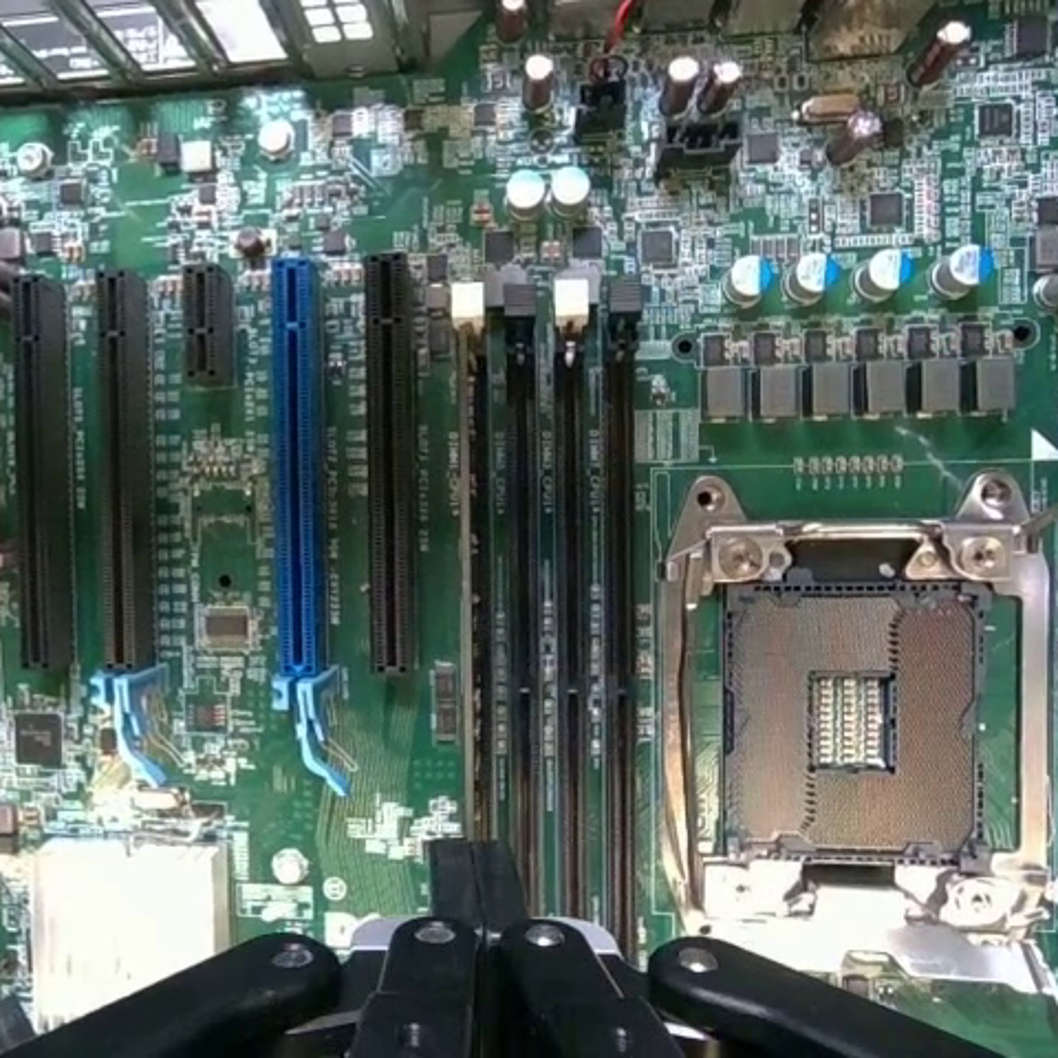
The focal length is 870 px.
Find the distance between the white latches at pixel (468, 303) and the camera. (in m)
~0.173m
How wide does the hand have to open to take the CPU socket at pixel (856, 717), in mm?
~49mm
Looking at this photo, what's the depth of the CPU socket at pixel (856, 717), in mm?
~182mm
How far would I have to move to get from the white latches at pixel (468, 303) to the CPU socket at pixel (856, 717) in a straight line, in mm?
~119mm
